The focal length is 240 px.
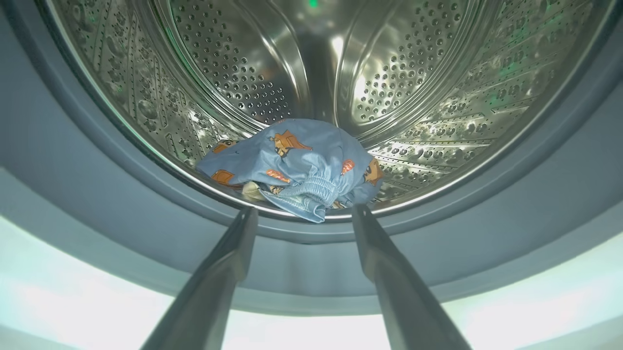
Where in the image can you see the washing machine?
[438,121]

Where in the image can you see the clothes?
(297, 168)

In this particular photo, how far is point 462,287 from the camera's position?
0.445 feet

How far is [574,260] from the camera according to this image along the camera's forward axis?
10.9 cm
